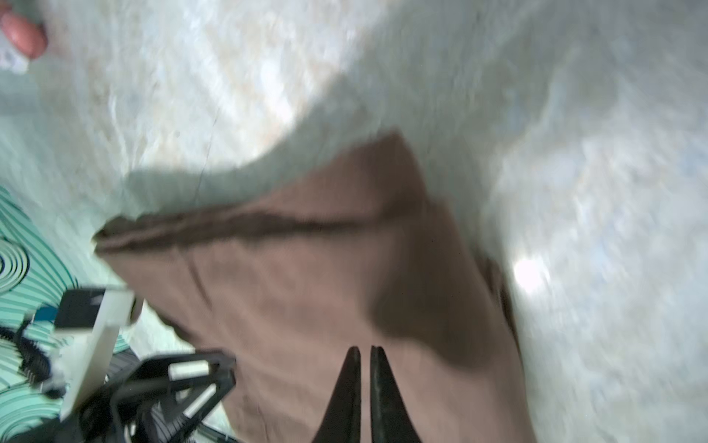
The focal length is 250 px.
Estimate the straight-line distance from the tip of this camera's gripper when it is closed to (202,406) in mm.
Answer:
204

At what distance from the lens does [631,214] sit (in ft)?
0.302

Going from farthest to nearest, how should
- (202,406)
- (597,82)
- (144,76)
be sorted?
(202,406), (144,76), (597,82)

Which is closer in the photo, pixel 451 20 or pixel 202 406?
pixel 451 20

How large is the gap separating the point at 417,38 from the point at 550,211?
0.085m

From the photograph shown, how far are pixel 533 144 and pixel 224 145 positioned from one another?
17.7cm

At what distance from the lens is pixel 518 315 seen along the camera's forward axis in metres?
0.127

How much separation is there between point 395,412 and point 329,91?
12.3 cm

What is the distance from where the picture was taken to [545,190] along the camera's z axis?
0.100m

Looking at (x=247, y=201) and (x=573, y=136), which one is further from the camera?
(x=247, y=201)

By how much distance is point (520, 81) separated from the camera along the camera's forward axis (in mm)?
90

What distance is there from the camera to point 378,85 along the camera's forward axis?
111mm

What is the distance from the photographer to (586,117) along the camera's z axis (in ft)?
0.284

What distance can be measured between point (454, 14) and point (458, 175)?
0.186 ft

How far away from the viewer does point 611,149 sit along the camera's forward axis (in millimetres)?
87

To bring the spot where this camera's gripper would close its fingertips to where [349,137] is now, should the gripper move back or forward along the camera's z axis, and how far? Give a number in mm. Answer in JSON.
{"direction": "forward", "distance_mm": 33}

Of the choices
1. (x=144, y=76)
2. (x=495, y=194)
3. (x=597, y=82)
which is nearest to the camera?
(x=597, y=82)

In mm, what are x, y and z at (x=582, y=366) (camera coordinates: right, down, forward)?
(109, 69, 124)

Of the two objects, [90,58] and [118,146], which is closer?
[90,58]

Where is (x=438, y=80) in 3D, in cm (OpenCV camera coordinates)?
(3.1, -5.2, 10.1)

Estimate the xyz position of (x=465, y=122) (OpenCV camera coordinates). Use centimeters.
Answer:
(4.2, -3.7, 10.3)

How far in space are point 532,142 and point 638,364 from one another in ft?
0.358

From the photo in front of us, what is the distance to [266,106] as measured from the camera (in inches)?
5.57

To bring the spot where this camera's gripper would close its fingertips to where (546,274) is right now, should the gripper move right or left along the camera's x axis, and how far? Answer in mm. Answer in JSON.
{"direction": "right", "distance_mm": 85}

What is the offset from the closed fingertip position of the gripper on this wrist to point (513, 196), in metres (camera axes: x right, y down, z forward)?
(0.065, -0.059, 0.012)

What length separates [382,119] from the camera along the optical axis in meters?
0.117
